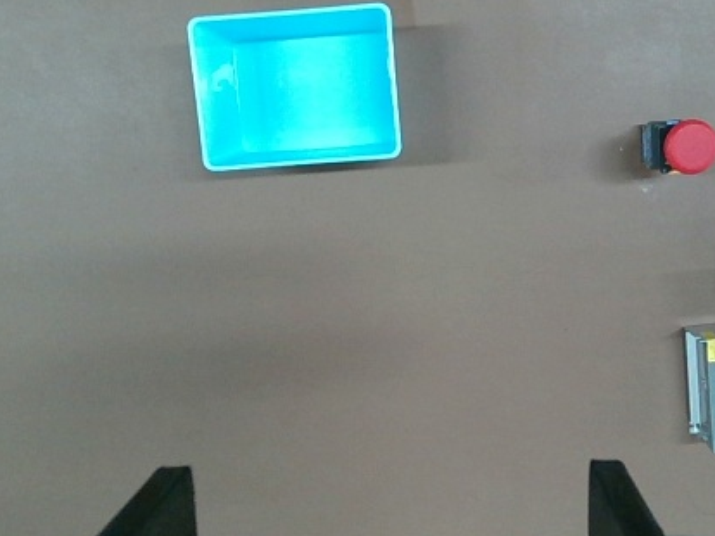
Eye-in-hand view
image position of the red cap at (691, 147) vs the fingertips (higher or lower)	higher
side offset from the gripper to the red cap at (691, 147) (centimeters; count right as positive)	19.1
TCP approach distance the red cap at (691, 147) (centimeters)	32.1
